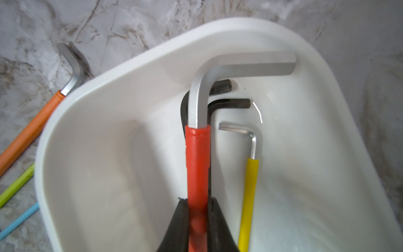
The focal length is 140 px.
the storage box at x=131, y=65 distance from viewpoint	7.3 centimeters.
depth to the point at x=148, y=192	13.7 centimeters.
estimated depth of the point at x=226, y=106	12.6 centimeters.
